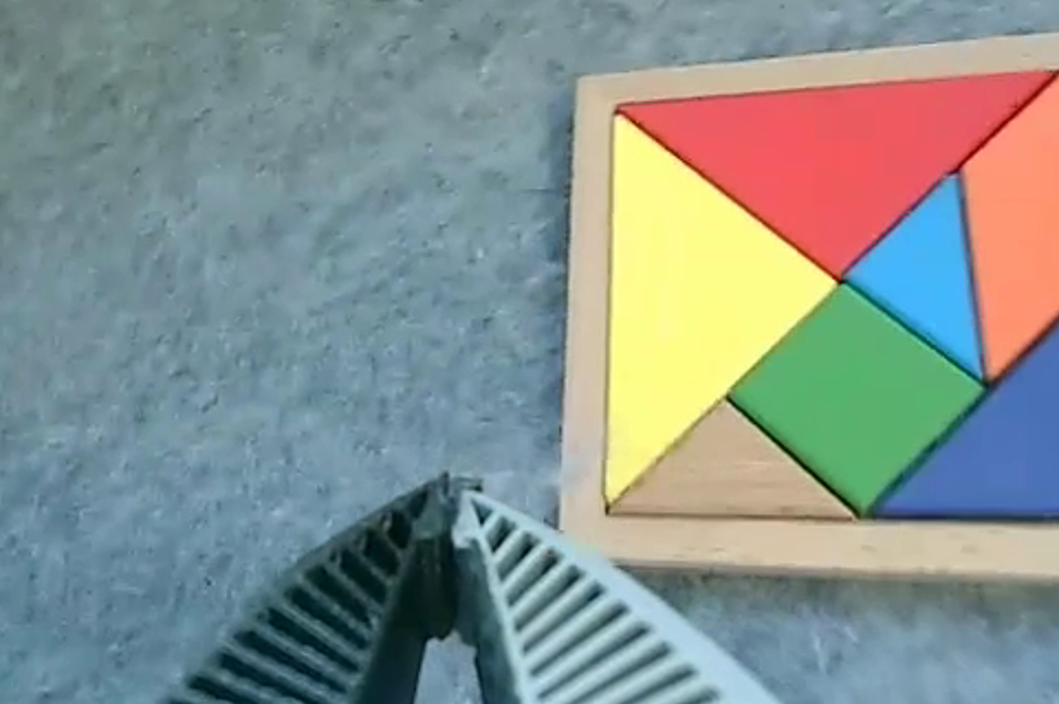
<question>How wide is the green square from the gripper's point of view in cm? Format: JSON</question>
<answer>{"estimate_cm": 3.4}</answer>
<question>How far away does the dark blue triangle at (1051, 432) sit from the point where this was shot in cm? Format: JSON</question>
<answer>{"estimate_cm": 18.8}</answer>
